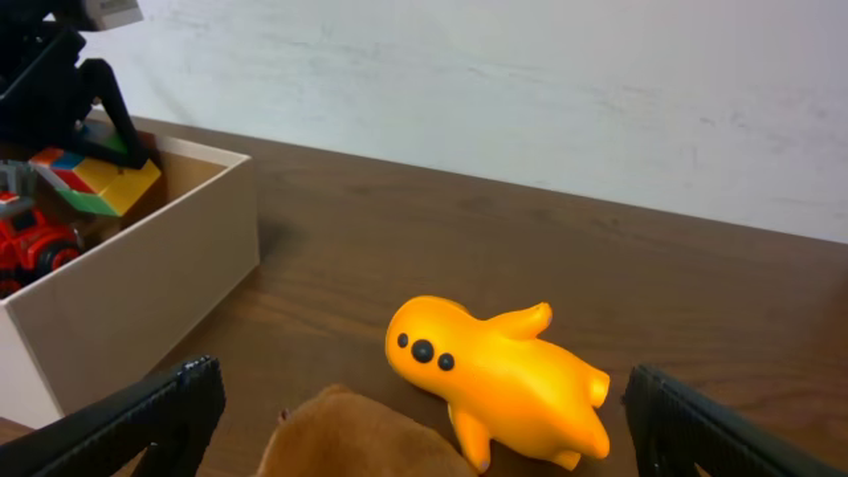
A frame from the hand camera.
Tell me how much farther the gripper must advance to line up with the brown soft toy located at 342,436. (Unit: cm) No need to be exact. 7
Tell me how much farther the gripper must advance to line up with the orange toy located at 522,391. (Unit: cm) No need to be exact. 11
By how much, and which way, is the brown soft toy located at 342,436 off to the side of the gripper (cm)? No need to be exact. left by 4
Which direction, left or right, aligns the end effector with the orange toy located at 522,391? right
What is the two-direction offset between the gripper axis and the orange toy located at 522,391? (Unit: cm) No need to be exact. right by 6, down by 10
